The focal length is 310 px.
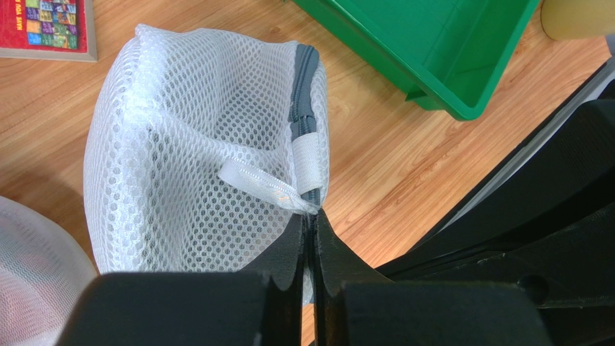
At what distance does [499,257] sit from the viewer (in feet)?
0.335

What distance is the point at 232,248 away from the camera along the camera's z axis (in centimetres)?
15.6

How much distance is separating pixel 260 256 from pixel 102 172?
80mm

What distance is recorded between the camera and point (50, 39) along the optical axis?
0.669 ft

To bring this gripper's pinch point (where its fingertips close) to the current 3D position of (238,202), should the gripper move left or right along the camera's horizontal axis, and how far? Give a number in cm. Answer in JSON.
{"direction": "left", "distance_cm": 3.7}

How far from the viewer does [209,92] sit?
160mm

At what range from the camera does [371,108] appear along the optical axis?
31.3 centimetres

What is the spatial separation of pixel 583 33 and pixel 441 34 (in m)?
0.180

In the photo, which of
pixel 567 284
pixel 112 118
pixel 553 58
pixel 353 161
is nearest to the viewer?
pixel 567 284

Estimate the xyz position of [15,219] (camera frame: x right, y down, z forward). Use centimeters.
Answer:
(-17.4, 2.6, 18.1)

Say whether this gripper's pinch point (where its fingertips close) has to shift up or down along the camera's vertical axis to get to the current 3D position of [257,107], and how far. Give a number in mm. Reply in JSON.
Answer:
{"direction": "up", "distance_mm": 57}

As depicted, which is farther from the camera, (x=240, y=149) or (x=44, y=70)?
(x=44, y=70)

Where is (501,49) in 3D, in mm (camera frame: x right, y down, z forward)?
(178, -119, 289)

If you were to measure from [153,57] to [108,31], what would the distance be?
138 mm

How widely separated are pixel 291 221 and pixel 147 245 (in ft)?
0.200

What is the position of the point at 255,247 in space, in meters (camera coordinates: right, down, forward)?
(-0.028, 0.036, 0.157)

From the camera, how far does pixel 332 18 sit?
10.43 inches

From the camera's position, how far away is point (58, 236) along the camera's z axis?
0.195m

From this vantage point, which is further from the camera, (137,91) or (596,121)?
(137,91)

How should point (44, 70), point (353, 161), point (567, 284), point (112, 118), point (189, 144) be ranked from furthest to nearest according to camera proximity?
point (353, 161)
point (44, 70)
point (189, 144)
point (112, 118)
point (567, 284)

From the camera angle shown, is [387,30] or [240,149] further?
[387,30]

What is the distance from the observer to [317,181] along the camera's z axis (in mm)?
136

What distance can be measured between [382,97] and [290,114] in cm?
19.4

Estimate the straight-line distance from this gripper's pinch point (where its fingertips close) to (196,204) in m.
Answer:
0.056

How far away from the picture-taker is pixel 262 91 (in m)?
0.173

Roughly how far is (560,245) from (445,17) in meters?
0.319

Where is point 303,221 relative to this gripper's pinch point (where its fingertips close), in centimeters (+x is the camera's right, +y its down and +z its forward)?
(-0.3, -0.1, -2.3)
